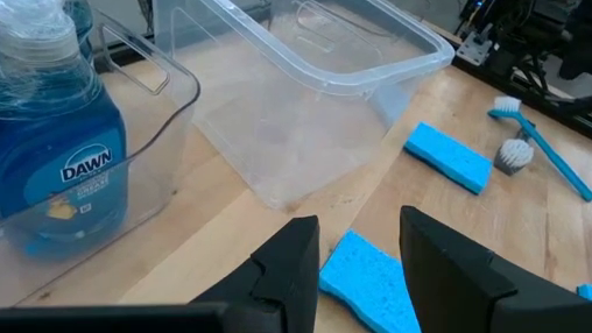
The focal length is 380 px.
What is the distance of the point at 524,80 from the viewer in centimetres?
67.9

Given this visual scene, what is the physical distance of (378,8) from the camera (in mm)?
366

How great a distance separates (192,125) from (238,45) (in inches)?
5.55

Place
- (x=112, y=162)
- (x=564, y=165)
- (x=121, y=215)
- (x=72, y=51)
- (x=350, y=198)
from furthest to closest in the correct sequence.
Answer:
(x=564, y=165) → (x=350, y=198) → (x=121, y=215) → (x=112, y=162) → (x=72, y=51)

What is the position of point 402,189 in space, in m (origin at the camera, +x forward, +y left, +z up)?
(0.398, -0.114, -0.024)

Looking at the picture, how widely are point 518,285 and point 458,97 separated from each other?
603mm

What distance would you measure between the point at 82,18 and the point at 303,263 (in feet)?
0.787

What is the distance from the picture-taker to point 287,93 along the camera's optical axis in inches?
10.01

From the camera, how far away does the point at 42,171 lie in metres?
0.205

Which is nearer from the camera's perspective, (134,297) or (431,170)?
(134,297)

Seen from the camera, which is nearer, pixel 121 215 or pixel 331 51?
pixel 121 215

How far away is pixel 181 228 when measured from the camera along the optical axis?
0.298 meters

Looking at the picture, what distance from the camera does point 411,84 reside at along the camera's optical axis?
304mm

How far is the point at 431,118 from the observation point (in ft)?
1.735

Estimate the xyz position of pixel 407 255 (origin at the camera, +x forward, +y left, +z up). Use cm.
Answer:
(9.5, -2.8, -2.3)

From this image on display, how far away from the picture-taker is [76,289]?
248 mm

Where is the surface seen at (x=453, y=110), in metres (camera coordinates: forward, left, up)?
(0.566, -0.244, 0.087)

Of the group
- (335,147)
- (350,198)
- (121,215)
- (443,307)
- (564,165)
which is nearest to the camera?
(443,307)

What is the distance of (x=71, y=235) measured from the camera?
231 millimetres

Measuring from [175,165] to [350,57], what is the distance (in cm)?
24.3

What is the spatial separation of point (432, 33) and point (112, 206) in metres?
0.300

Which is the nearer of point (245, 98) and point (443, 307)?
point (443, 307)

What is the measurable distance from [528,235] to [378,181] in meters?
0.179
